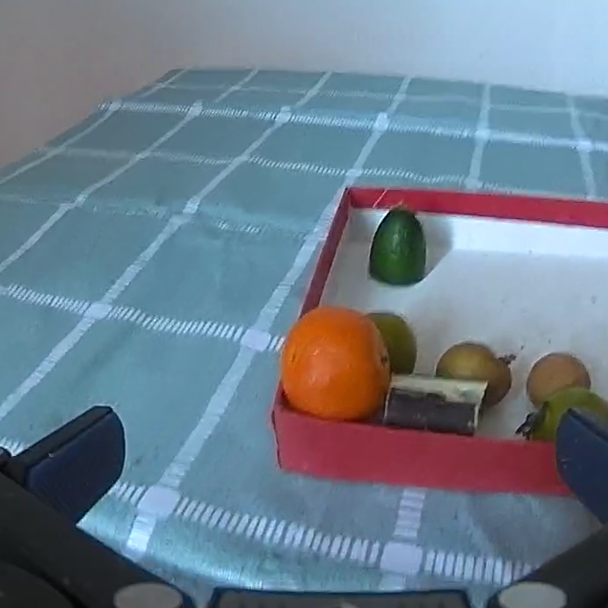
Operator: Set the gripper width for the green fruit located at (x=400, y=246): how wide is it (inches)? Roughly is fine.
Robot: roughly 1 in
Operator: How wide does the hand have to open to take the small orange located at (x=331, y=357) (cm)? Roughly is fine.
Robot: I'd estimate 4 cm.
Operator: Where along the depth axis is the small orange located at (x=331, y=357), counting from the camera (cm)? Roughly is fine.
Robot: Around 22 cm.
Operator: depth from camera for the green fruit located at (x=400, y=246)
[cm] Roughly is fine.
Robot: Roughly 34 cm from the viewpoint.
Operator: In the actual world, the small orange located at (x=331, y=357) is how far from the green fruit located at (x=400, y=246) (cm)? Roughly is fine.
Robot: Best guess: 13 cm.
